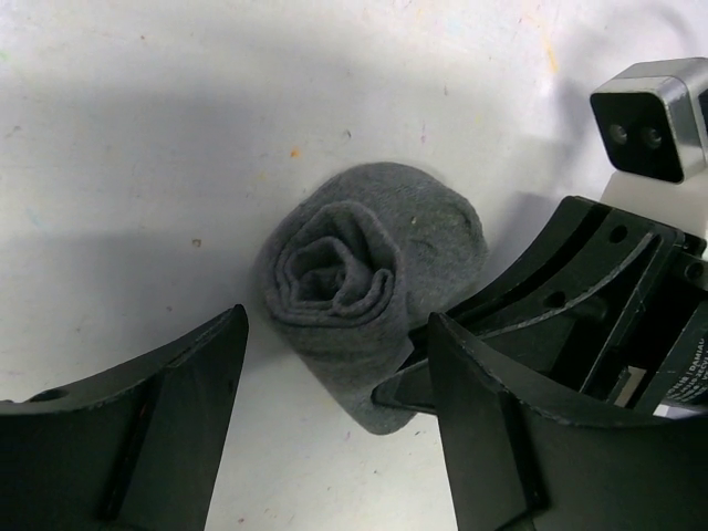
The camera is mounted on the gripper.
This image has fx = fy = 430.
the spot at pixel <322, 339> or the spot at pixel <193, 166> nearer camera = The spot at pixel <193, 166>.
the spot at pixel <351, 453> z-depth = 21.1 centimetres.
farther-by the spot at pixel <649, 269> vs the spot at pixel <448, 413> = 3.7 centimetres.
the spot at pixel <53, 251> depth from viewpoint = 11.4 centimetres.
